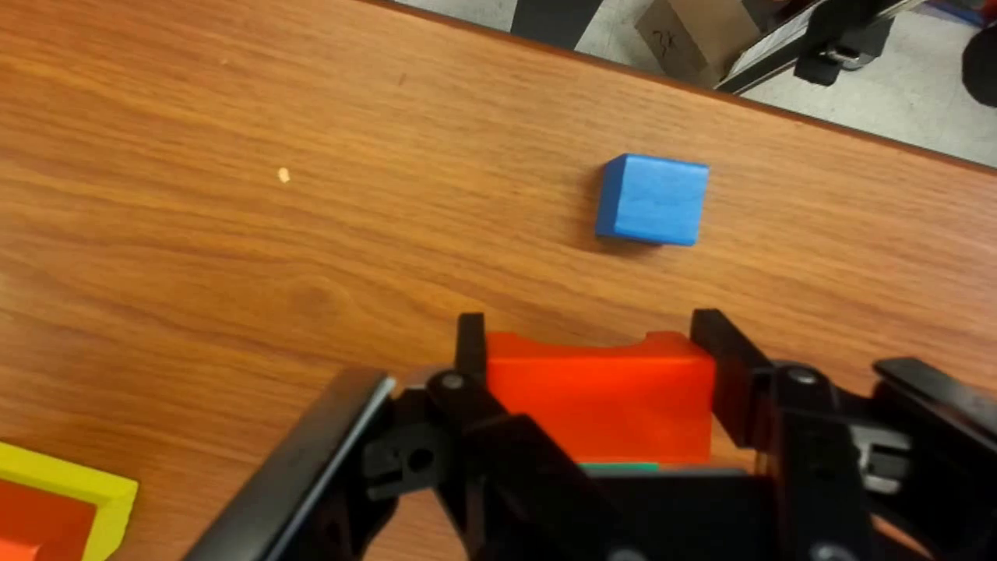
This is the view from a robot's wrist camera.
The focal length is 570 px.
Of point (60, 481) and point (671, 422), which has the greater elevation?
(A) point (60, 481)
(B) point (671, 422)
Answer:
B
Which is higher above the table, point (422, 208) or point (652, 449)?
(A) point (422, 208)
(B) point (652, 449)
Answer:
B
